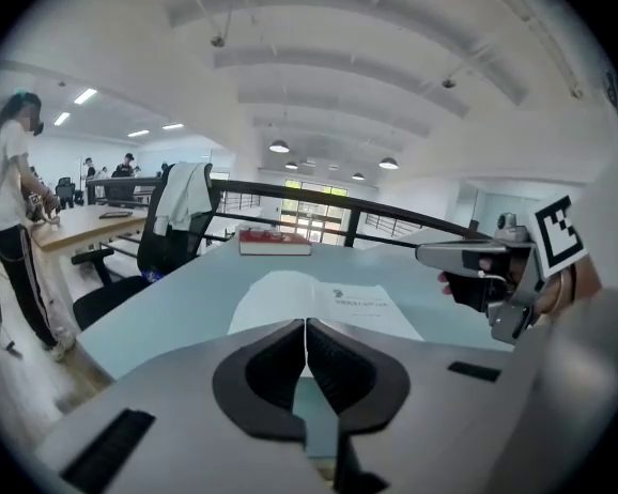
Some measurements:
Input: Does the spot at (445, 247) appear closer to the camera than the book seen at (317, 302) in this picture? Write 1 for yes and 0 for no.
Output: 1
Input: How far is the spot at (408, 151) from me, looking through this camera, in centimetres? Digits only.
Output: 445.8
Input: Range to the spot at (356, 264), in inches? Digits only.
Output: 24.0
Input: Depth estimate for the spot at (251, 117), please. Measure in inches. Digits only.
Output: 160.9
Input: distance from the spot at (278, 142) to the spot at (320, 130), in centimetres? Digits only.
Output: 185.1
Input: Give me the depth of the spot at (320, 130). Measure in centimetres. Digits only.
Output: 450.0
